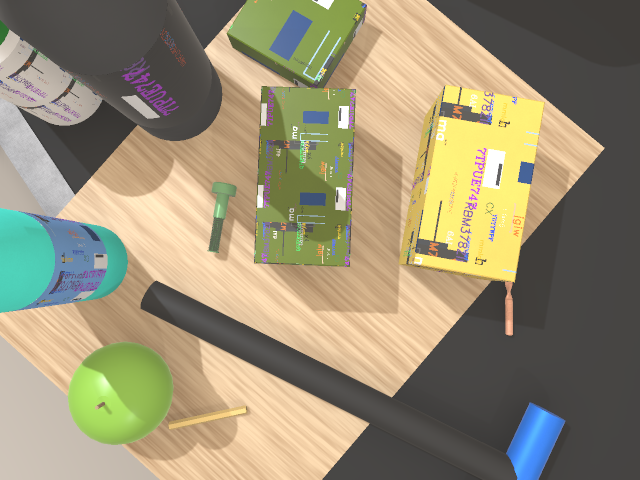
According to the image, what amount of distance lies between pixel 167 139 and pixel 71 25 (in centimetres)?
19.3

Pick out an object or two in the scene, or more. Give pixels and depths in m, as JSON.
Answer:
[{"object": "bolt", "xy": [220, 211], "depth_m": 0.417}]

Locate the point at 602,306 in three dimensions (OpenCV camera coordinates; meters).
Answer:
(0.222, 0.052, 0.424)

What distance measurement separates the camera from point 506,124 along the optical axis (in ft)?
1.16

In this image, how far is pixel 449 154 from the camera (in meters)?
0.35

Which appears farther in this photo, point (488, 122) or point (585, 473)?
point (585, 473)

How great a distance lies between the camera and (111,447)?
941mm

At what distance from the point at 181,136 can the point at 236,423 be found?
0.23 meters

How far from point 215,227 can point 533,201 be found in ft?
0.83

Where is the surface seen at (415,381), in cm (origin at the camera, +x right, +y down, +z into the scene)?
(7.5, 11.1, 42.3)

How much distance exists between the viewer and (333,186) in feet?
1.16

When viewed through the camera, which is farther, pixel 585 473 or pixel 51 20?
pixel 585 473

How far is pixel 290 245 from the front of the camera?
1.158 feet

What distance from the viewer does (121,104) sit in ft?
1.11

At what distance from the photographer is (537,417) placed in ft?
1.30

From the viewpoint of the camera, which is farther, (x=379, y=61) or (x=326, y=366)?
(x=379, y=61)

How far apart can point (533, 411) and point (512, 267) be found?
0.13 meters

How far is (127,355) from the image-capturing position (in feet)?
1.23
